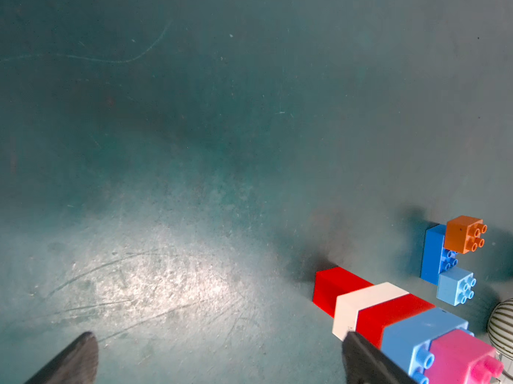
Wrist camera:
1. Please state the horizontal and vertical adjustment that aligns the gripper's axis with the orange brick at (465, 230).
Right 263 mm / down 48 mm
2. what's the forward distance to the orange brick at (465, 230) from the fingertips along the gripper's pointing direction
Roughly 166 mm
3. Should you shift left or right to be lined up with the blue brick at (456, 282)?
Right
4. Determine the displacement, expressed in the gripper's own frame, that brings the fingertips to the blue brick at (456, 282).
Right 269 mm / down 107 mm / forward 155 mm
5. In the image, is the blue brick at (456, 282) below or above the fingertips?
Above
